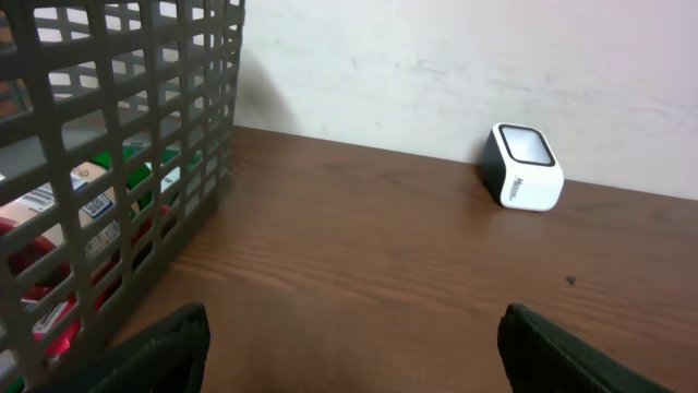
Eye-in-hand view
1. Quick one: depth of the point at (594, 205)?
About 55.0 centimeters
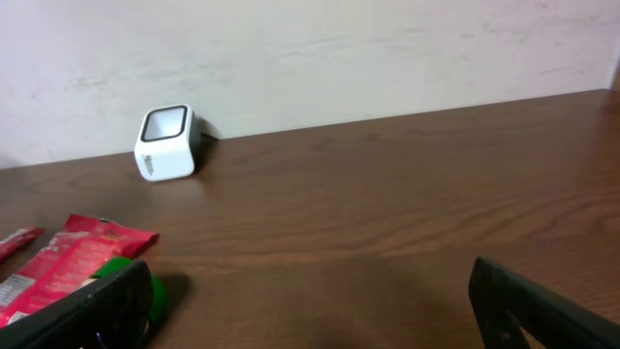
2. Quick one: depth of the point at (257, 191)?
About 44.4 centimeters
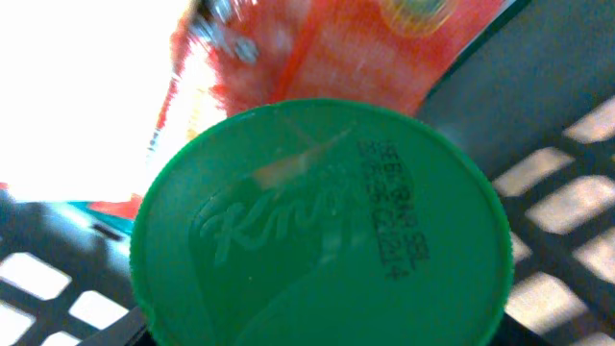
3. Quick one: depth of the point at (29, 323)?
About 13.2 centimeters
